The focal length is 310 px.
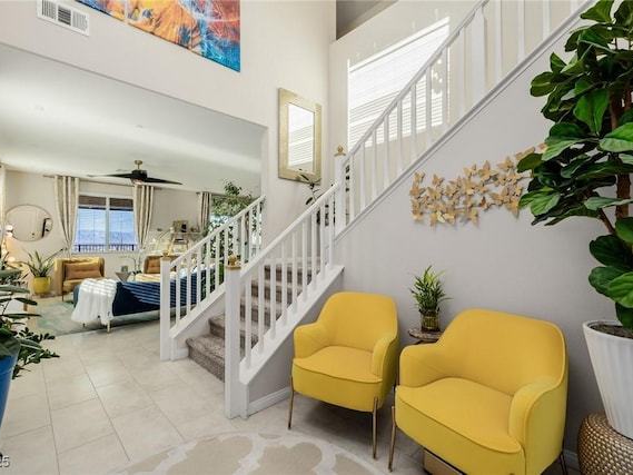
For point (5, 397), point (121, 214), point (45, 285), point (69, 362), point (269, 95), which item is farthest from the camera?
point (121, 214)

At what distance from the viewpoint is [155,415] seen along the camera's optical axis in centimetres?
223

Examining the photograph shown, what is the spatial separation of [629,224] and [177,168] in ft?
22.5

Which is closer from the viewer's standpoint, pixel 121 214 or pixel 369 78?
pixel 369 78

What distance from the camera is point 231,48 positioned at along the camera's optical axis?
3675 millimetres

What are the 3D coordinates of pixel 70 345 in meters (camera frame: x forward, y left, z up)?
(3.59, 2.91, -1.28)

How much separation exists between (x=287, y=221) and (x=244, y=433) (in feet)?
8.79

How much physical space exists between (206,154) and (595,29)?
5116 millimetres

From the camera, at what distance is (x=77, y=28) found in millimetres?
2632

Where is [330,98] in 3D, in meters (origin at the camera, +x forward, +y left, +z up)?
(4.89, -0.21, 2.15)

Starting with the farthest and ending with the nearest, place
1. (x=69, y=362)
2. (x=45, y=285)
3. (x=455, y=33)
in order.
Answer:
1. (x=45, y=285)
2. (x=69, y=362)
3. (x=455, y=33)

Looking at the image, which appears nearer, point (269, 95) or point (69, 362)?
point (69, 362)

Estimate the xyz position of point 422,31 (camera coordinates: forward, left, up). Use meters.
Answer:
(3.93, -1.29, 2.52)

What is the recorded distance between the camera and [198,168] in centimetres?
650

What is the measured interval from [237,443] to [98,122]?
4.16 metres

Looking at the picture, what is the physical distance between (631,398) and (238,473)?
71.8 inches

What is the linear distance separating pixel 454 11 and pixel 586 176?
3.35 metres

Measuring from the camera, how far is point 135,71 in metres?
2.96

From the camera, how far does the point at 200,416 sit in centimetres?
222

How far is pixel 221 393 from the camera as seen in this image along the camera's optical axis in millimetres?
2572

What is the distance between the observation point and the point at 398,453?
1935 millimetres

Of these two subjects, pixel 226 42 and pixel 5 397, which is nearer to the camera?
pixel 5 397

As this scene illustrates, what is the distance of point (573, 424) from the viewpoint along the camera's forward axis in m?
1.91
